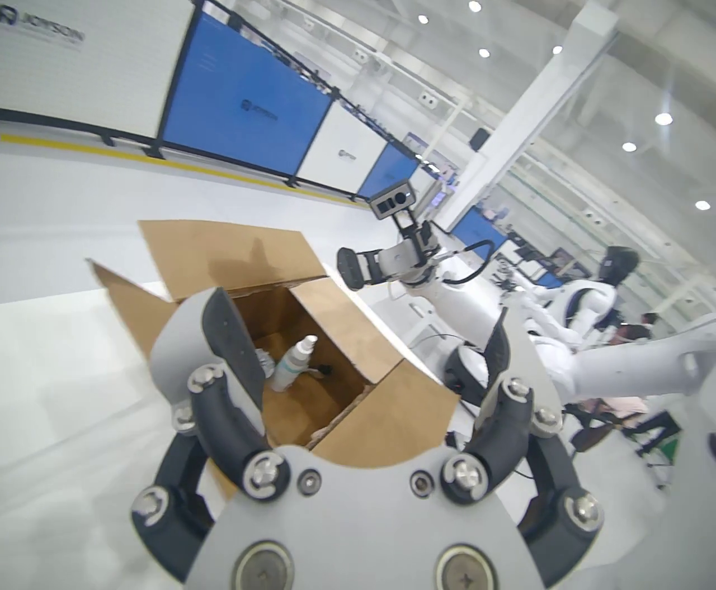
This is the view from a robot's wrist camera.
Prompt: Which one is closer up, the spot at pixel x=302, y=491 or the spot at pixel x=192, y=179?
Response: the spot at pixel x=302, y=491

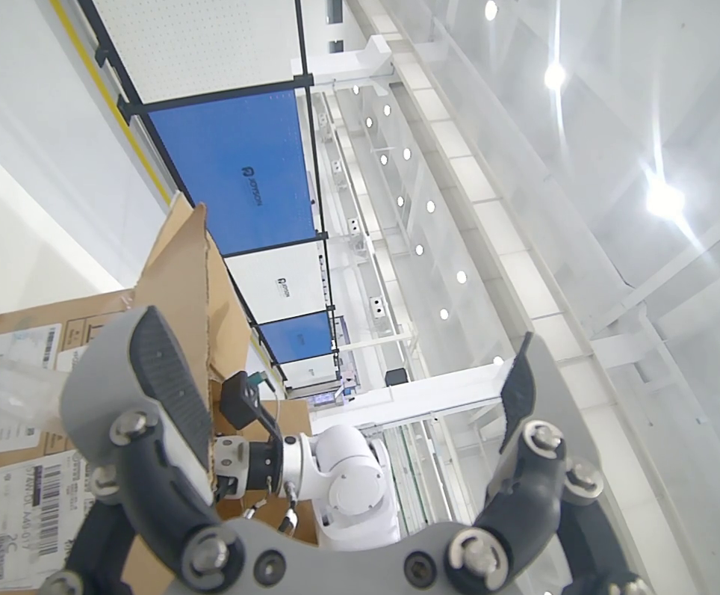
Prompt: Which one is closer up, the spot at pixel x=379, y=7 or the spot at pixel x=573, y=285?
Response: the spot at pixel x=573, y=285

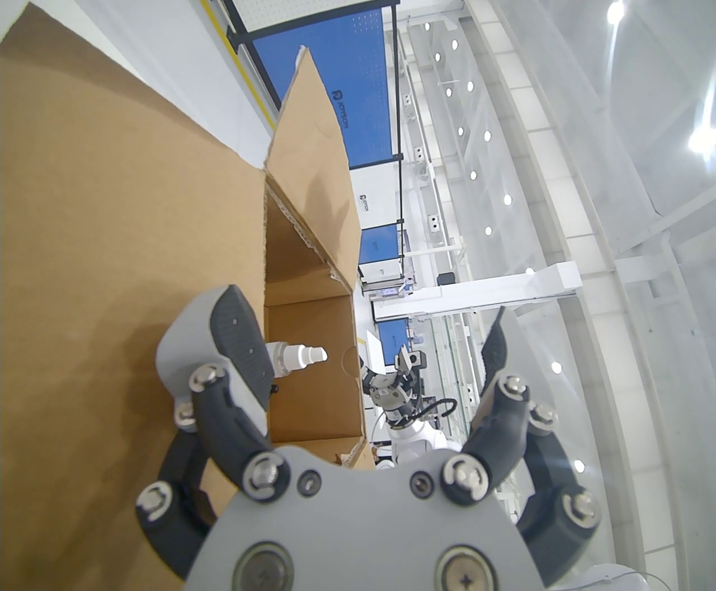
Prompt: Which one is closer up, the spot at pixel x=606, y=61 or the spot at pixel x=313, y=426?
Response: the spot at pixel x=313, y=426

